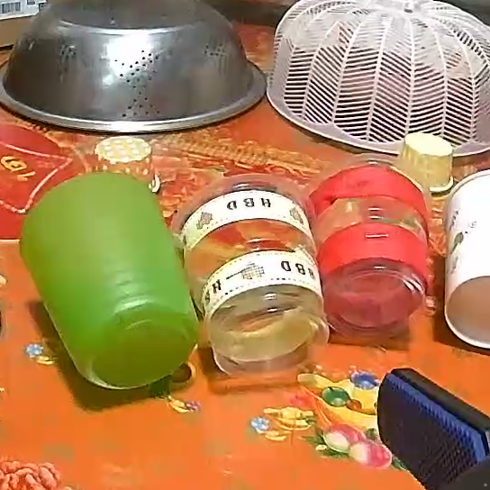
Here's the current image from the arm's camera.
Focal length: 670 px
1. If the metal colander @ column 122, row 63 were moved to exactly where the green cup is, would it look smaller in the photo?
A. no
B. yes
A
2. If the arm drove the camera straight at either of the green cup or the metal colander at the same speed, which would leave less time to stop before impact?
A. the green cup
B. the metal colander
A
3. If the robot must push one through a tight opening, which is the riskier choice, the green cup or the metal colander?
A. the green cup
B. the metal colander
B
4. If you stood in front of the camera looking at it, would the green cup be on your left?
A. yes
B. no
B
5. Should the robot plan a narrower path for the metal colander than for the green cup?
A. yes
B. no
B
6. Suppose the image is rotated 180 degrees. Which of the green cup or the metal colander would end up nearer the bottom edge?
A. the green cup
B. the metal colander
B
